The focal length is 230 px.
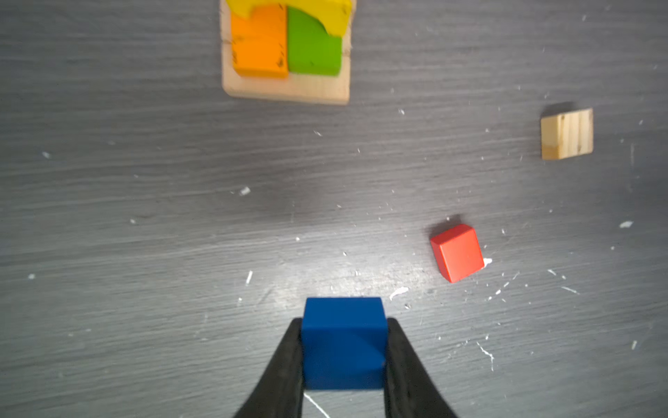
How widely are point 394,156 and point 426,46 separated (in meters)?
0.073

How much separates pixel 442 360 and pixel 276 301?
14.4cm

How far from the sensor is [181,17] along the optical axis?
0.458 feet

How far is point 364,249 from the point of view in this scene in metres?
0.173

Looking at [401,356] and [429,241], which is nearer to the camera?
[401,356]

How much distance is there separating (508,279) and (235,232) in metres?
0.216

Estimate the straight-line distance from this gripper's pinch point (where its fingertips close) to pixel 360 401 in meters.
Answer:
0.137

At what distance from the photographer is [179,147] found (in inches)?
5.83

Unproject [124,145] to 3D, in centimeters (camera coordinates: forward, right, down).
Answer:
(14.4, -13.4, -3.2)

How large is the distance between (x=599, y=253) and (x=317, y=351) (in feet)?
0.866

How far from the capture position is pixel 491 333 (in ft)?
0.644

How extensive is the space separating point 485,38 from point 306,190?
0.534ft

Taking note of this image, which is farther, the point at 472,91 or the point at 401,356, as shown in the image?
the point at 472,91

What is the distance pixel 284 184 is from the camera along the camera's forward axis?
0.159 metres

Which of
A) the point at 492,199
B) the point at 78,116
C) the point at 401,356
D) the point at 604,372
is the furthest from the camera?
the point at 604,372

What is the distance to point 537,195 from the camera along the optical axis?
0.187 meters

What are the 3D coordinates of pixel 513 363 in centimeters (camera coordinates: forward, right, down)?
(20.3, 14.9, 13.2)

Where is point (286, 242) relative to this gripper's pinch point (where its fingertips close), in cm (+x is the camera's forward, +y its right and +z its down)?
(7.0, -3.7, -2.3)

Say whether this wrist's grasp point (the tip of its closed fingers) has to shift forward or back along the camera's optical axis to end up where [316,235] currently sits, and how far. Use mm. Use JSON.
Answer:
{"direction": "forward", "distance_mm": 72}

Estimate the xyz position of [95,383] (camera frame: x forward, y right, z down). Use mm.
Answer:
(157, -165, 115)

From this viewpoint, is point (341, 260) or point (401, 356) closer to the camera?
point (401, 356)

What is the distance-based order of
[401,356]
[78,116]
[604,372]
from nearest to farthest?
[401,356] → [78,116] → [604,372]

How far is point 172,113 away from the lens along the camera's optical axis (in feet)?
0.476

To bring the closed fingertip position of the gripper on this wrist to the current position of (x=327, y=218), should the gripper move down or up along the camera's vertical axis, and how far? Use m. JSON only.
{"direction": "up", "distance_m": 0.039}

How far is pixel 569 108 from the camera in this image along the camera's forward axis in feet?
0.597

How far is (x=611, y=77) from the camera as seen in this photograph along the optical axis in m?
0.184

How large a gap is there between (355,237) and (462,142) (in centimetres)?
10.2
